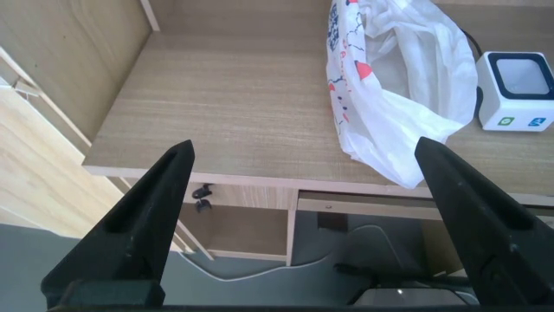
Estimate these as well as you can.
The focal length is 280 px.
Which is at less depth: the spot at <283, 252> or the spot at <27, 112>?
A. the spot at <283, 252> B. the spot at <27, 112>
B
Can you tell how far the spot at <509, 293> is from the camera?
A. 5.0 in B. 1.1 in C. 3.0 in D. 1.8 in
C
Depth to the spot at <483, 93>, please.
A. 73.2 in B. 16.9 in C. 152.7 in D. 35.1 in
B
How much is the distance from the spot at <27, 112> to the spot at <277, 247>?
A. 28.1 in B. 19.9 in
A
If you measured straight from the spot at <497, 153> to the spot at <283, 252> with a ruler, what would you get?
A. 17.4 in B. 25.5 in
B
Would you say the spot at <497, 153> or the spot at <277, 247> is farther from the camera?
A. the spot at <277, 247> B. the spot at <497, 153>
A
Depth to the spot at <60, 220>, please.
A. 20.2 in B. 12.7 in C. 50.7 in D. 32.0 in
D
